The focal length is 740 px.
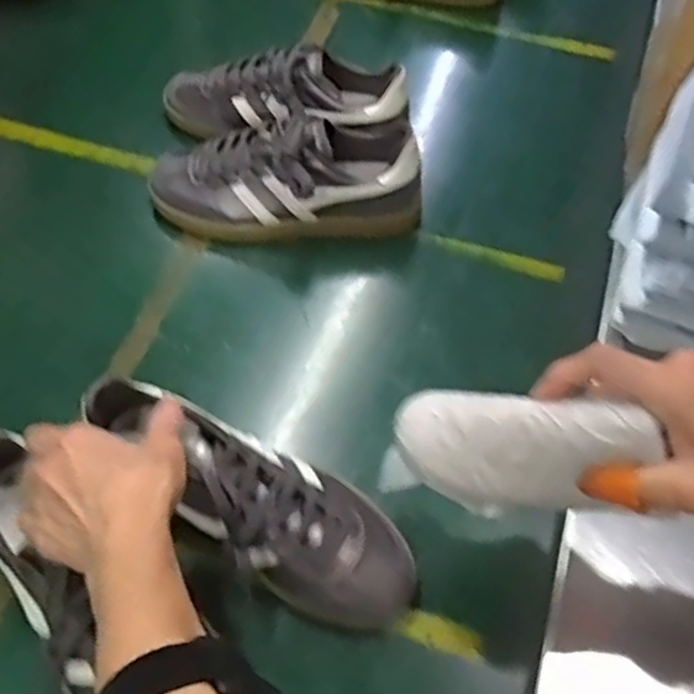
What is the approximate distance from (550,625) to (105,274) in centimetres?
49.6

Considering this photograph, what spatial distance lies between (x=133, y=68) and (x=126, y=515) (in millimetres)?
756

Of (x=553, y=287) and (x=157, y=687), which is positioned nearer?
(x=157, y=687)

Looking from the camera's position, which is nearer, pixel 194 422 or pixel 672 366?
pixel 672 366

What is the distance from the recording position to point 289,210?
2.233 feet

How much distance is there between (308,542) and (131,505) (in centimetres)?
15.5

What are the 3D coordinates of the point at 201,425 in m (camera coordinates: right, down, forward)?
(-0.102, 0.055, 0.519)

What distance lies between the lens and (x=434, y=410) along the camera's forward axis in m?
0.423

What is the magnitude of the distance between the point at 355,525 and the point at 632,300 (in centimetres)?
27.5

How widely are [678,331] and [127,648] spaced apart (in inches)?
18.00

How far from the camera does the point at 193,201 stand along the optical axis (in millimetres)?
688

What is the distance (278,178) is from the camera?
0.661 m

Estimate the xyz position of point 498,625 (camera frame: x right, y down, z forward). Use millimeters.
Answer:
(108, 198, 523)

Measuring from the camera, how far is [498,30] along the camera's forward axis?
2.896 feet

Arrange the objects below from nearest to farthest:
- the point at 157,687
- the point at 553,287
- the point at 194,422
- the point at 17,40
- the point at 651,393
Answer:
the point at 157,687 → the point at 651,393 → the point at 194,422 → the point at 553,287 → the point at 17,40

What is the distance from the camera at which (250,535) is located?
1.580 ft

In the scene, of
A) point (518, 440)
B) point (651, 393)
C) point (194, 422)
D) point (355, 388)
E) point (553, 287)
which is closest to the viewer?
point (651, 393)

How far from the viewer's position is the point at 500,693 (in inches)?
19.78

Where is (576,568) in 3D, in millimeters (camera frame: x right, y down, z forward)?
(161, 156, 517)

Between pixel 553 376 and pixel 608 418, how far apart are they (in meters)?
0.035

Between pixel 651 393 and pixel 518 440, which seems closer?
pixel 651 393

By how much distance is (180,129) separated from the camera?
2.553 feet

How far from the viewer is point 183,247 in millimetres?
695
